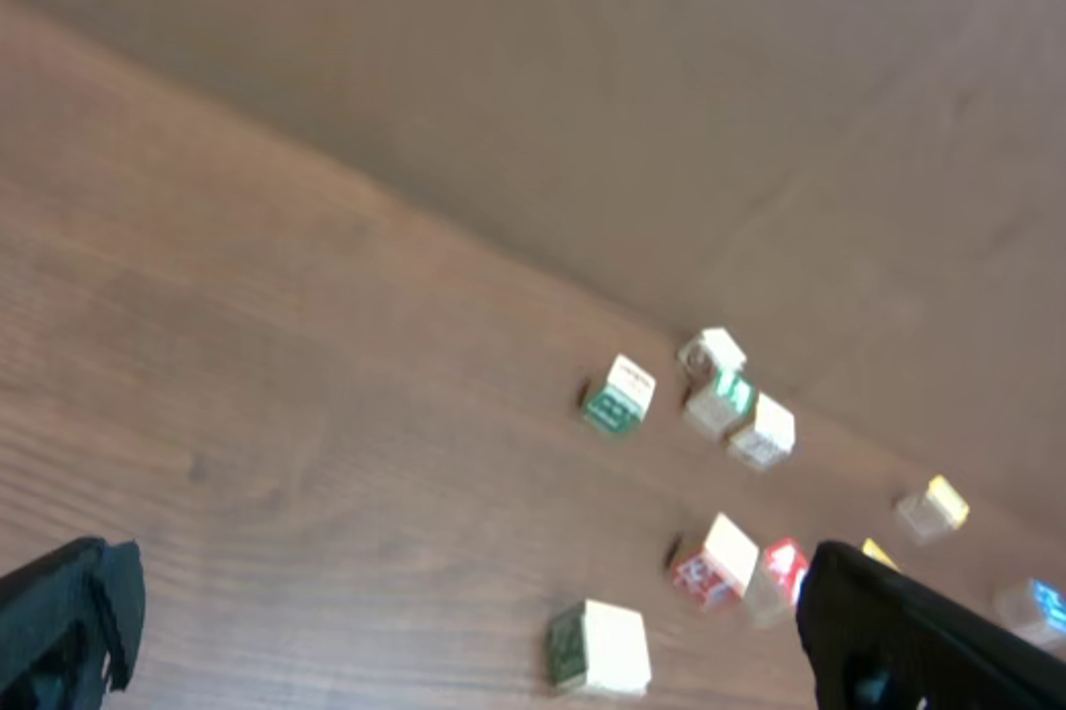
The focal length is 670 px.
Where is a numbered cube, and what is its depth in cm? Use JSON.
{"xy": [715, 563], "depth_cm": 34.3}
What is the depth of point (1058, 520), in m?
0.603
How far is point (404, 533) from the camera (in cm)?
30.6
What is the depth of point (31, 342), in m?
0.284
